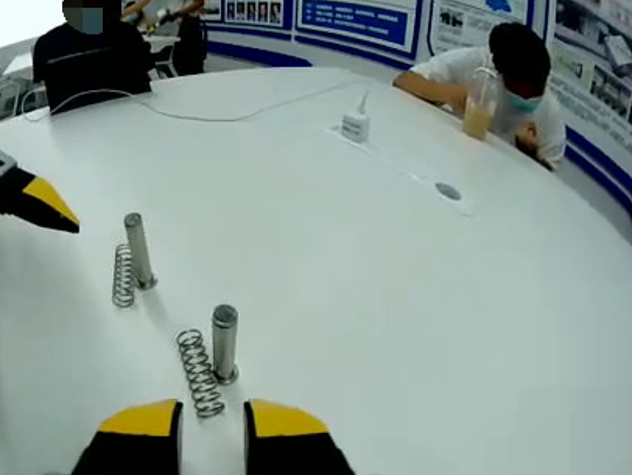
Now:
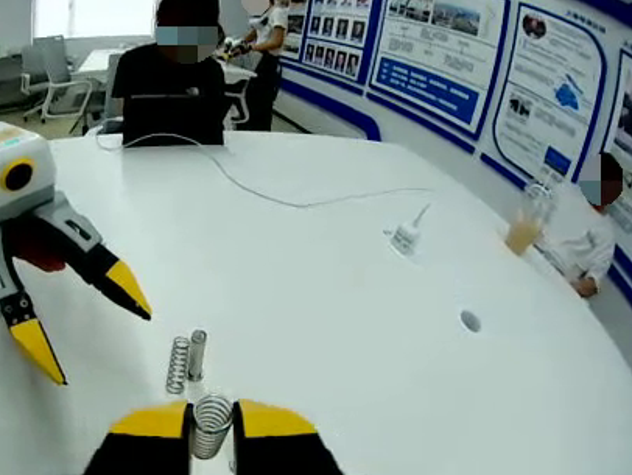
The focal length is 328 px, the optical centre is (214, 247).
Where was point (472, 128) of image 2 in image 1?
[407, 48]
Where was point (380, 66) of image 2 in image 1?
[303, 7]
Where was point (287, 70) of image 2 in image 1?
[212, 33]
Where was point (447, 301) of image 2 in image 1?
[415, 182]
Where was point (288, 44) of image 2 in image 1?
[208, 7]
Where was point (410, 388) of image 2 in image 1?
[403, 256]
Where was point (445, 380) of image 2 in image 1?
[440, 245]
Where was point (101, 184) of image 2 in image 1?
[31, 147]
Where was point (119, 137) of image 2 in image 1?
[46, 109]
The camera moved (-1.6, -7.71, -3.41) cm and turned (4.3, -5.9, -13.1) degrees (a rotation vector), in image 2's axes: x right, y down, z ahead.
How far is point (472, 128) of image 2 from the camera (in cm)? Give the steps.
In image 1: (407, 48)
Lens distortion: too large to triangulate
Depth ≈ 158.5 cm
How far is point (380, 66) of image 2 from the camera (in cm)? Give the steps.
In image 1: (303, 7)
Lens distortion: too large to triangulate
Depth ≈ 226.1 cm
